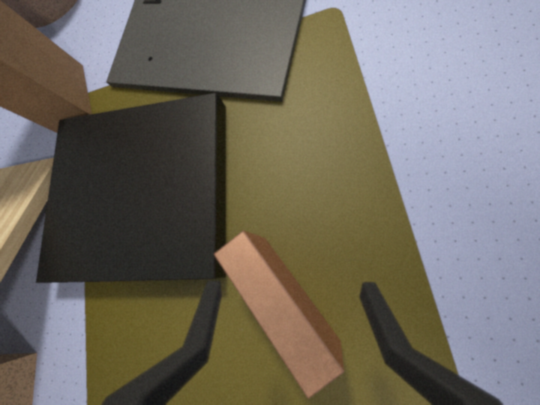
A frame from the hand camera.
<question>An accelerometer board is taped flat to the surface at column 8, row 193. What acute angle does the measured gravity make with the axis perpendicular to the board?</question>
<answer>around 23°</answer>
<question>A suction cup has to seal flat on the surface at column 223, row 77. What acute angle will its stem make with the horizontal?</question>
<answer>around 90°</answer>
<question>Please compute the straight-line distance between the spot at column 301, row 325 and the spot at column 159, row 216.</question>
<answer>around 14 cm</answer>
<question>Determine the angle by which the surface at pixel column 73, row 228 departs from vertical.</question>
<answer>around 90°</answer>
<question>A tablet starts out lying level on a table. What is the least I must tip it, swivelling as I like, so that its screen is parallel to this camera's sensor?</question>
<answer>around 17°</answer>
